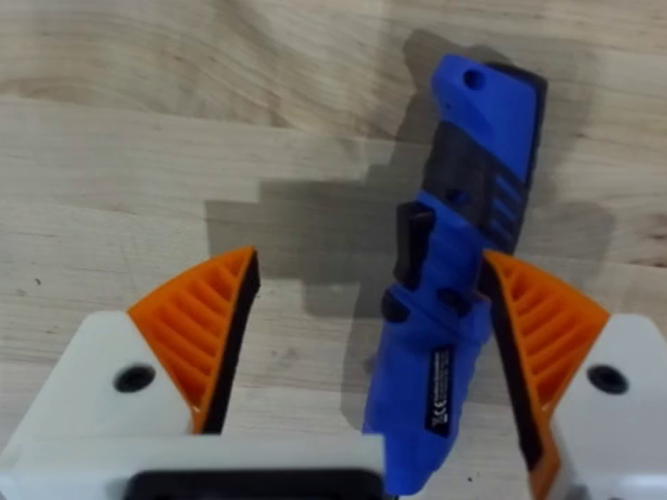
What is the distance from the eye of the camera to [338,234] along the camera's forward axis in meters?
0.242

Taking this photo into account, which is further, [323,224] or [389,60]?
[323,224]

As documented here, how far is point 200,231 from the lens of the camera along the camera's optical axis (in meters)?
0.243

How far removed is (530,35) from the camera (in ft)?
0.666

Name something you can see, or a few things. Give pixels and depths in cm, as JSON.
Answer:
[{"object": "blue screwdriver", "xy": [456, 278], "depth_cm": 20.2}]

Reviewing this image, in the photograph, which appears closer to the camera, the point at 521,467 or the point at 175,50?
the point at 175,50

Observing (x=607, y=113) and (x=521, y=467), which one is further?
(x=521, y=467)

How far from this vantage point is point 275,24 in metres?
0.205

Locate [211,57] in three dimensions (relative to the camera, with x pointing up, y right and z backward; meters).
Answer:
(0.080, -0.050, -0.211)

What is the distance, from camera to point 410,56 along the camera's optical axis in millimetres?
208

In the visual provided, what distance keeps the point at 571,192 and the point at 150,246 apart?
0.200 meters

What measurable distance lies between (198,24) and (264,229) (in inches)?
3.62

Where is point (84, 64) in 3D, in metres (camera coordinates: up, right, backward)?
(0.077, -0.103, -0.214)

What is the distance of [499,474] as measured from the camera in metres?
0.304

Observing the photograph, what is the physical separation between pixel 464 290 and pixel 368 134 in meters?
0.079

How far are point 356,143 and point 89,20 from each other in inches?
4.65

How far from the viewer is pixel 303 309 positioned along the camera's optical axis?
260 millimetres

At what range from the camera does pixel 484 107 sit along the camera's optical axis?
0.198 m
